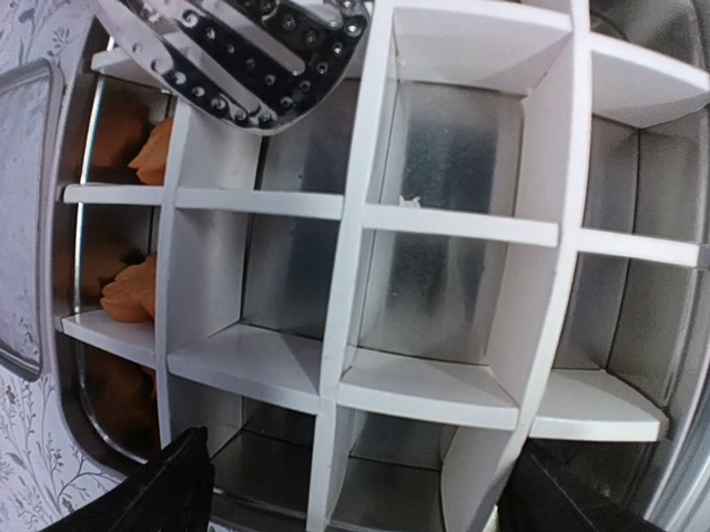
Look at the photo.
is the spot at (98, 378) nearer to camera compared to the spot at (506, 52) No.
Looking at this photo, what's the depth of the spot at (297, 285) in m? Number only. 0.131
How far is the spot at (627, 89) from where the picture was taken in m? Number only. 0.077
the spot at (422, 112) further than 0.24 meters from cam No.
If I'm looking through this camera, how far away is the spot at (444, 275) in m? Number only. 0.120
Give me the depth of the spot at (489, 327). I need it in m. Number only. 0.118
